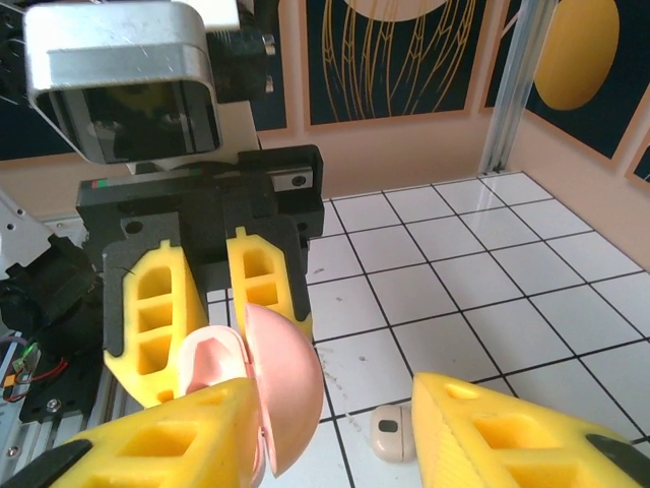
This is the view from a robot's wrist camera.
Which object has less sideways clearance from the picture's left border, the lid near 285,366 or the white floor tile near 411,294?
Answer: the lid
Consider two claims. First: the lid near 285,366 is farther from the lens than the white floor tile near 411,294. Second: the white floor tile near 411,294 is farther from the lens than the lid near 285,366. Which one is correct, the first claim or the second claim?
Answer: the second claim
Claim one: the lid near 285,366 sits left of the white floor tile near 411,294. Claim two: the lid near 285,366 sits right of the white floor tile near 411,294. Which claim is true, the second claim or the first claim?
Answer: the first claim
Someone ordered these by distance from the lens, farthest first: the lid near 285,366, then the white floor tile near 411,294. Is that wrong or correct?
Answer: wrong
